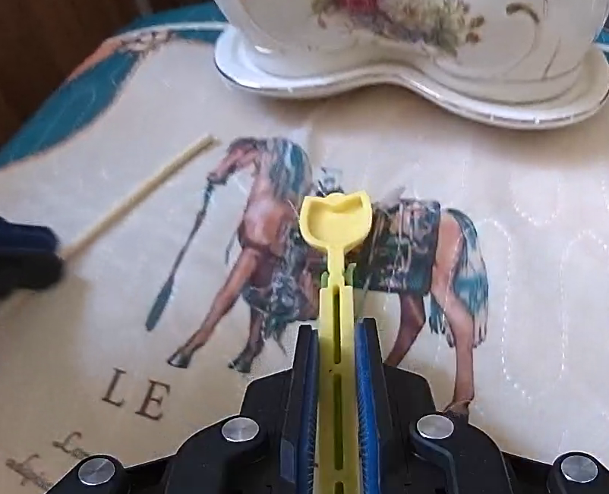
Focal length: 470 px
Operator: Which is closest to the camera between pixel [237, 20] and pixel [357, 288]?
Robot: pixel [357, 288]
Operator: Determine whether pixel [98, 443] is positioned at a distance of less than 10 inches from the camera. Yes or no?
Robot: Yes.
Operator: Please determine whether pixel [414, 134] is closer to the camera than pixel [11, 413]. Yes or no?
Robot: No.
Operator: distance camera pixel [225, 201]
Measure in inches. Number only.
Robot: 7.2
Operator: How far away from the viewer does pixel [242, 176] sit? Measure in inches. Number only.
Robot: 7.5
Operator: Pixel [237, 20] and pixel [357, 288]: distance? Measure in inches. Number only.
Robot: 4.7
